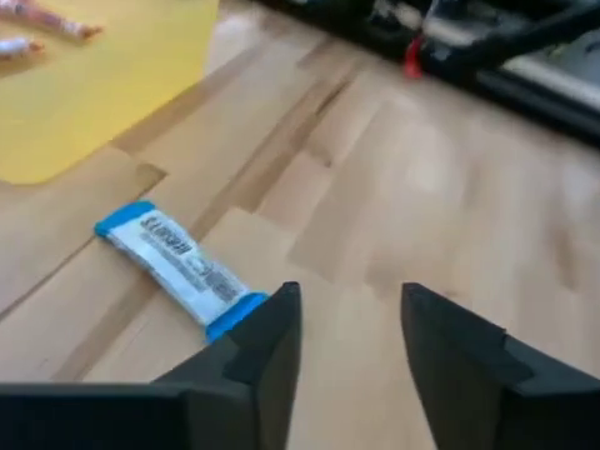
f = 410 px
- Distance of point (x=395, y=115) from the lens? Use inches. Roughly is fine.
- 14 in
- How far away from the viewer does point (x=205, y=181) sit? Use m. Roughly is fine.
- 0.25 m
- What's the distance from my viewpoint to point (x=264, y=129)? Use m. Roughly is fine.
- 0.30 m
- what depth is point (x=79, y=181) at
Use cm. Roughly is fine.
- 22 cm
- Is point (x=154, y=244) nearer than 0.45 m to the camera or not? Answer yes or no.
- yes
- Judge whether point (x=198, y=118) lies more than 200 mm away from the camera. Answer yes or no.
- yes
